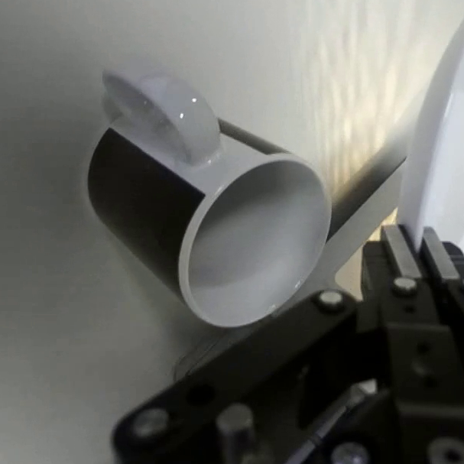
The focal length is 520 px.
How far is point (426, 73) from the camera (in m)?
0.46
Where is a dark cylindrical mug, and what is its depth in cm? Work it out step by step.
Location: (250, 189)
Edges: (100, 140), (307, 275)
Size in the image = √((307 - 100)² + (275 - 140)²) = 247 px
True size ≈ 12.8 cm
Distance from the camera = focal length · true size / size in the image = 520 · 12.8 / 247 = 26.9 cm
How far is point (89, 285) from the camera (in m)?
0.31
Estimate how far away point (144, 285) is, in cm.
33.8
